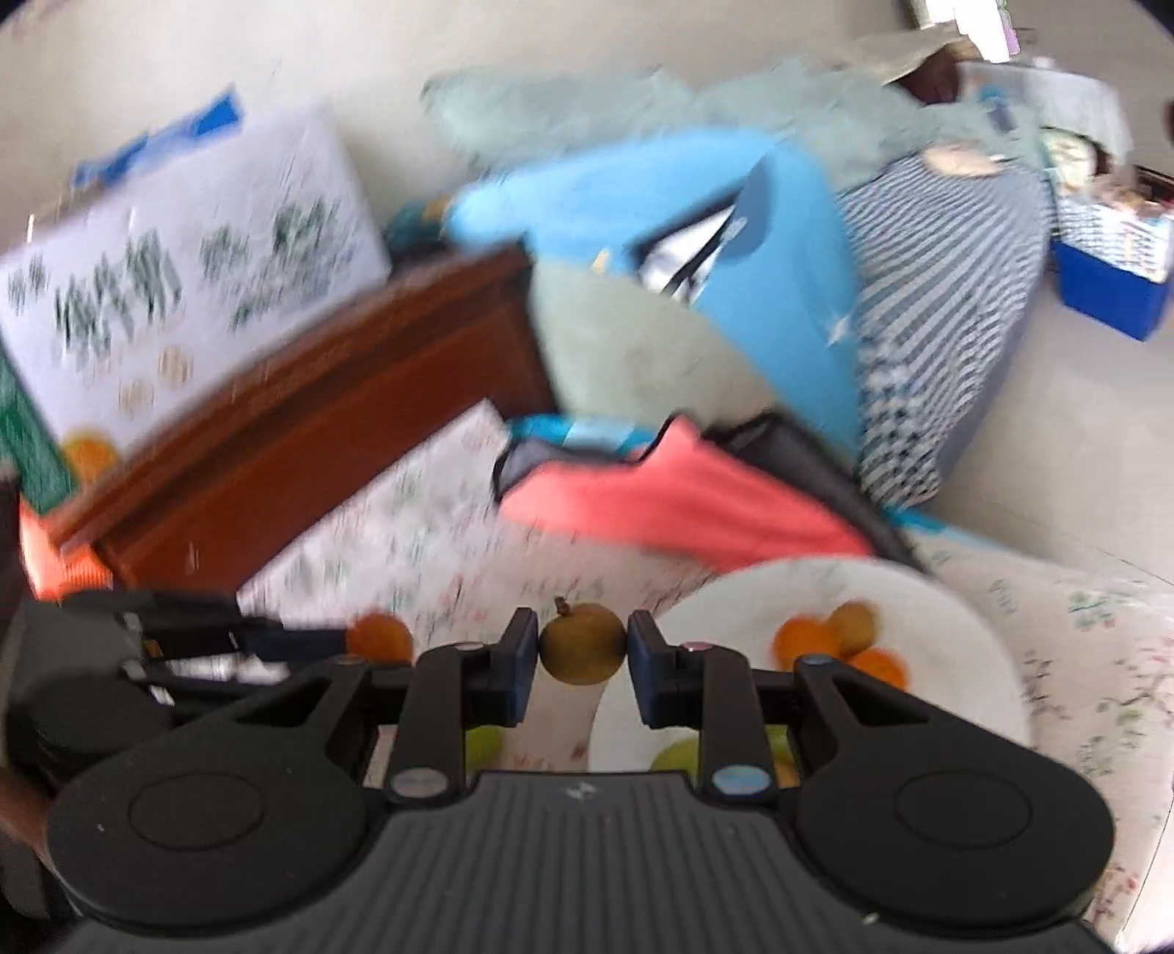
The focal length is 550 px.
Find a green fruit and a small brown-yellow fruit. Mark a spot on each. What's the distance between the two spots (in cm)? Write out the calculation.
Green fruit: pixel (682, 756), depth ≈ 20.4 cm
Small brown-yellow fruit: pixel (585, 641), depth ≈ 13.5 cm
Gap in the image plane ≈ 8.2 cm
Depth gap = 20.4 - 13.5 = 6.9 cm
Straight-line distance = √(gap in the image plane² + depth gap²) = √(8.2² + 6.9²) = 10.7 cm
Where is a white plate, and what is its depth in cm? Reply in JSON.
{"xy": [960, 667], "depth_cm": 20.5}
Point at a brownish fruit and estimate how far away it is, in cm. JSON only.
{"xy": [853, 621], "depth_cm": 23.0}
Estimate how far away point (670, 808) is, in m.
0.052
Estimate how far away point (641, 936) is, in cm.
3.5
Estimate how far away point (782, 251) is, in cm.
29.1
